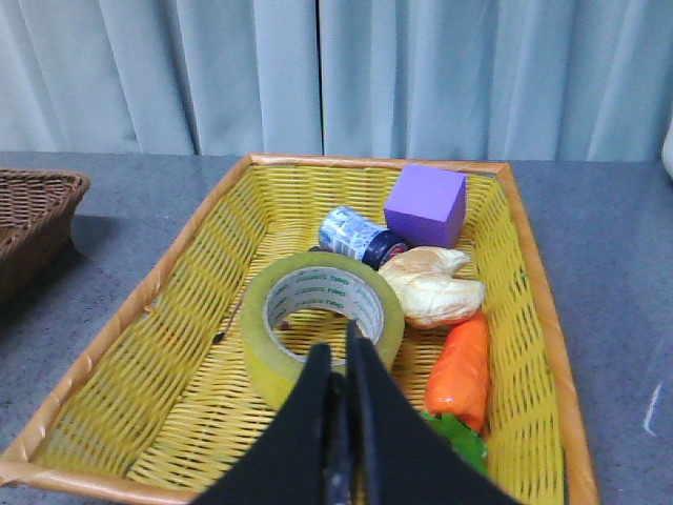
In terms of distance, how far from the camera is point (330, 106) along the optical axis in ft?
2.361

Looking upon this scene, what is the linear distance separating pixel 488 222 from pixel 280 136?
36.3 cm

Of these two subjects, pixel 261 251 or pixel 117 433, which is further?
pixel 261 251

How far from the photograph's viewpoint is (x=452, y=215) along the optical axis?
1.543ft

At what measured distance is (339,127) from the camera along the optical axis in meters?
0.739

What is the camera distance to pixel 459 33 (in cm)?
65.8

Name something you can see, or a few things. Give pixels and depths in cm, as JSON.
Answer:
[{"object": "blue-labelled bottle", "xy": [358, 235], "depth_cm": 47.3}, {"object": "carrot", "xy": [462, 369], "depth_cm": 32.9}, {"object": "yellow basket", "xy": [159, 347], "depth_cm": 37.5}, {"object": "purple block", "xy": [425, 205], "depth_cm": 47.2}, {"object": "yellow tape roll", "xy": [321, 317], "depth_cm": 44.8}]

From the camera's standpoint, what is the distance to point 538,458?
0.277 metres

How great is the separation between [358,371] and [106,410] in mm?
275

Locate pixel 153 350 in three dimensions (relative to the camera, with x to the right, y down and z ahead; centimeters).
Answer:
(-12.8, 7.8, 36.9)

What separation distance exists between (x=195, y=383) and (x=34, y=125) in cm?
61.1

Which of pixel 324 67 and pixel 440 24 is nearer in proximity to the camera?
pixel 440 24

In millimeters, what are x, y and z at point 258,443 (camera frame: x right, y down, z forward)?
(-11, 30, 76)

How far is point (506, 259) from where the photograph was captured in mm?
432

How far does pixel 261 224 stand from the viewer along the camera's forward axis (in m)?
0.553

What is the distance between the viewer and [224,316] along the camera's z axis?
44.7cm

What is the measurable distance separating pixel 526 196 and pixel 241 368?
1.403 feet

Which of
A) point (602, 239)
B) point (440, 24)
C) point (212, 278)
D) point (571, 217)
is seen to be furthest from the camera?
point (440, 24)
